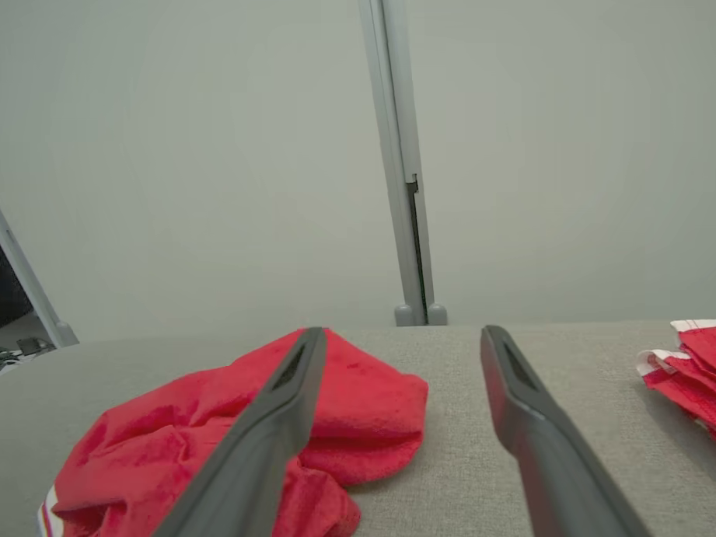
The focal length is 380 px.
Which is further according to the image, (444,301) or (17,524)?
(444,301)

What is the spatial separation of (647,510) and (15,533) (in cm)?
41.3

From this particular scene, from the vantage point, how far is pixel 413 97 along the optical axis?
658 mm

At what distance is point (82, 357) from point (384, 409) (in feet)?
1.68

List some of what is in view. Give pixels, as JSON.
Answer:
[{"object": "garment", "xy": [209, 443]}]

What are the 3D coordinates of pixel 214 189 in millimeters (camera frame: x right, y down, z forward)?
(-292, -160, 827)

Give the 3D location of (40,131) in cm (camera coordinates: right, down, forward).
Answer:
(-68.6, -29.4, 89.6)

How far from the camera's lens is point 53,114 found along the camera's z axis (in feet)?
2.86

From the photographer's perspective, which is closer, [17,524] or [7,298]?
[17,524]

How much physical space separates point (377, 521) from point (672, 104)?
2.304 ft

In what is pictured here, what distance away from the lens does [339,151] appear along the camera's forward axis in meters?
0.73

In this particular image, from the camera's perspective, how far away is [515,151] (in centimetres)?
63.6

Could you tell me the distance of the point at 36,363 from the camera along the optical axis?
572 millimetres

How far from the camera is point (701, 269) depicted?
23.72 inches

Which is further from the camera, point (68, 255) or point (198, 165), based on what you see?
point (68, 255)

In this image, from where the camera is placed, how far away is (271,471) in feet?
0.22

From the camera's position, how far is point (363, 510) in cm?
22.1
